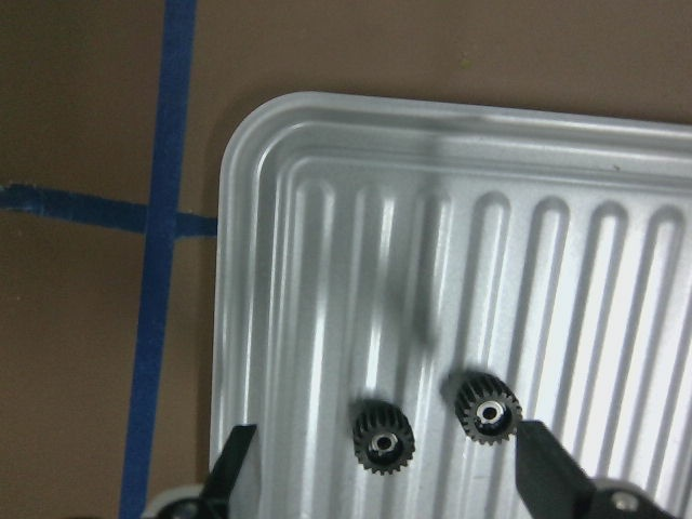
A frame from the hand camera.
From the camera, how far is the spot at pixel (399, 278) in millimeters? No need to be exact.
176 mm
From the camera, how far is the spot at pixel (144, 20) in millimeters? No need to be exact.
160 mm
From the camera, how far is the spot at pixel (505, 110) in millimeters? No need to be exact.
161 mm
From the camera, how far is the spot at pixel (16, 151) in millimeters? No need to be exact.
168 mm
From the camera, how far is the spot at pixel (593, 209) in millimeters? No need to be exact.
171 mm
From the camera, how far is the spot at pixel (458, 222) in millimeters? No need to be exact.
172 mm
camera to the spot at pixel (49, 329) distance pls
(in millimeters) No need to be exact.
180 mm
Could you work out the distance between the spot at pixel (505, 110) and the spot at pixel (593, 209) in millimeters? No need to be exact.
46 mm
